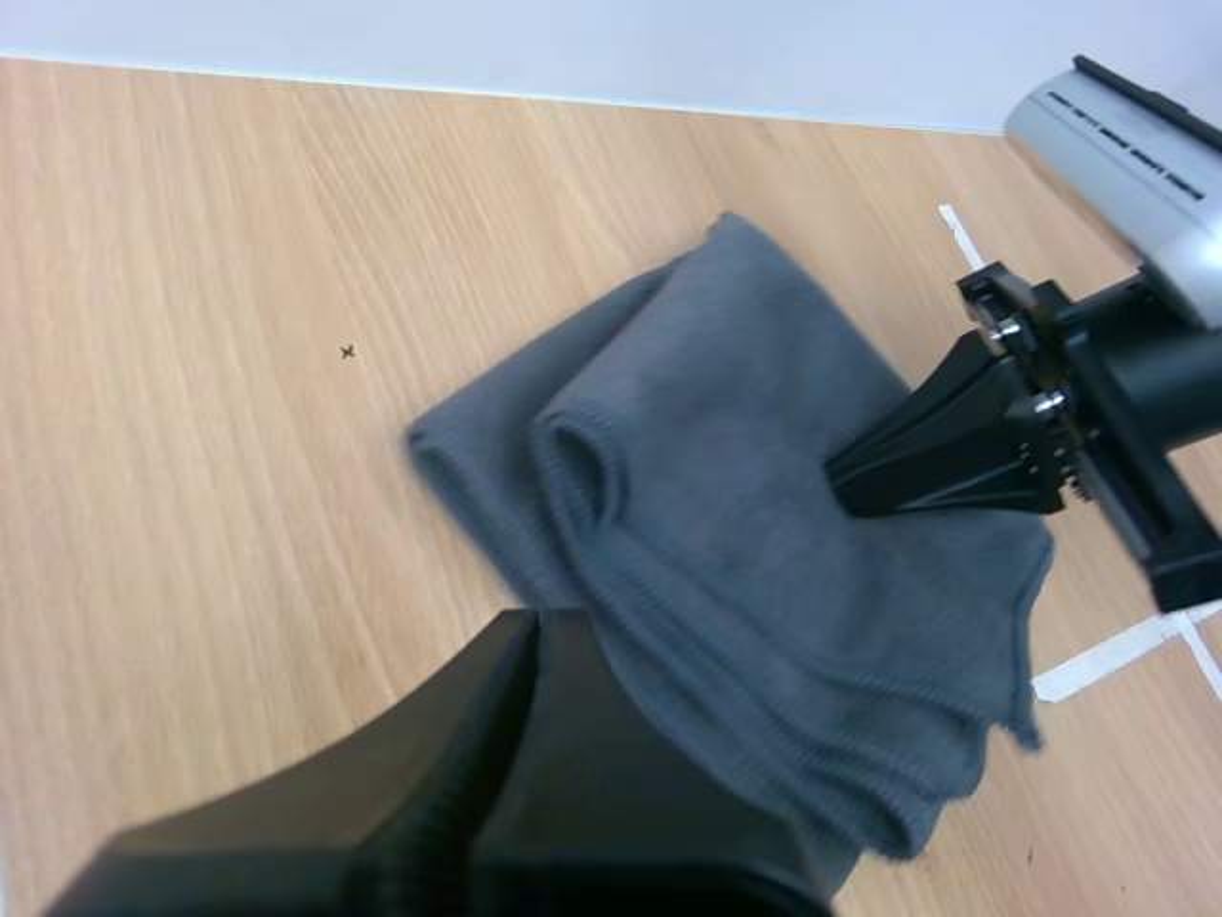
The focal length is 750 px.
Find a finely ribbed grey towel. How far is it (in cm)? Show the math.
Location: (833, 660)
Edge pixels: (559, 325), (980, 773)
Size in the image = √((980 − 559)² + (773 − 325)²) = 615 px
Actual size ≈ 21.4 cm
Distance from the camera = focal length × actual size ÷ size in the image = 750 × 21.4 ÷ 615 = 26.1 cm
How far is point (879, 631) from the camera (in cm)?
26.0
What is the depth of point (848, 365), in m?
0.319
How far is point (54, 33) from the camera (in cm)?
23.1
